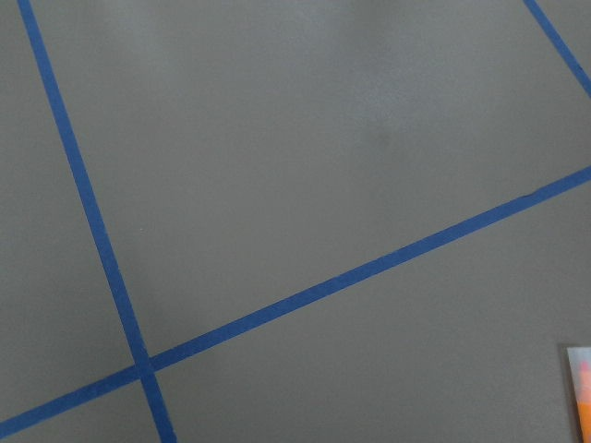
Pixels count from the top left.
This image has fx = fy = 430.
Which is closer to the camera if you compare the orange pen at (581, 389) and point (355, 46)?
The orange pen at (581, 389).
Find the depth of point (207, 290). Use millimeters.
Roughly 308 mm.
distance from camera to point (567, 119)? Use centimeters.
Roughly 34.6 cm.
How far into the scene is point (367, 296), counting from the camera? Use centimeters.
Roughly 30.9 cm.
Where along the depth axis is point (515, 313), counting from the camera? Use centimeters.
Roughly 30.8 cm.
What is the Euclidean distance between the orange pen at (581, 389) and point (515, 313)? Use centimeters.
Roughly 6.5 cm.
